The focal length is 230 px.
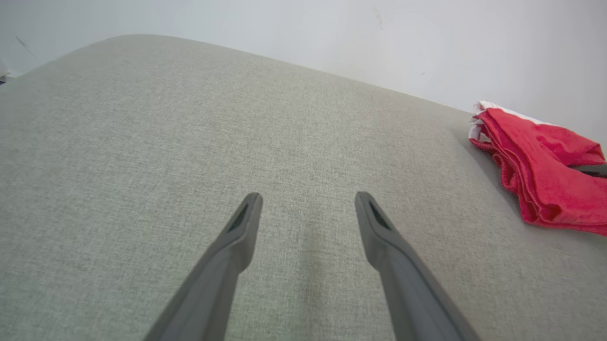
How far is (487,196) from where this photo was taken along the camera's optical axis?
0.21 metres

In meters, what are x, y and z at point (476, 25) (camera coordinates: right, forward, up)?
(0.386, 0.495, 0.303)

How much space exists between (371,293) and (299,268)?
0.04 meters

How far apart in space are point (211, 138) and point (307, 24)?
1.460ft

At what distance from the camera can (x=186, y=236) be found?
0.436ft

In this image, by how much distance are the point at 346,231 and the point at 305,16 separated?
0.51 m

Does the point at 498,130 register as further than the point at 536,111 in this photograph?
No

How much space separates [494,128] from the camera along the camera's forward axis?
225mm

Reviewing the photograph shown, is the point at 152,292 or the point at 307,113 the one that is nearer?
the point at 152,292

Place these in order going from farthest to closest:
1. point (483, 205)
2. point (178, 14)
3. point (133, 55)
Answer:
point (178, 14) > point (133, 55) > point (483, 205)

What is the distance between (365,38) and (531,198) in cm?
46.8

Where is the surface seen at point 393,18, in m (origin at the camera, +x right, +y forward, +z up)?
(0.200, 0.500, 0.315)

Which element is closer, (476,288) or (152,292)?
(152,292)

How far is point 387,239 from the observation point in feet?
0.24

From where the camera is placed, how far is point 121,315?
0.341ft

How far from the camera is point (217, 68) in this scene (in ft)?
0.95

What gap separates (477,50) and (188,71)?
0.62 meters

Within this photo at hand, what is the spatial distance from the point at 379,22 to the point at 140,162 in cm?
54.4

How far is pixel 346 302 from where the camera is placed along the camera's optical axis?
127 mm

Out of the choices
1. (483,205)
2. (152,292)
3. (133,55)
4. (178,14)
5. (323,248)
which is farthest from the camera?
(178,14)

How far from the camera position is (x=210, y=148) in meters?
0.18

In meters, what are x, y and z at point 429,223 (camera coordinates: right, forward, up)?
(0.097, 0.174, -0.047)

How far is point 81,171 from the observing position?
0.15 metres
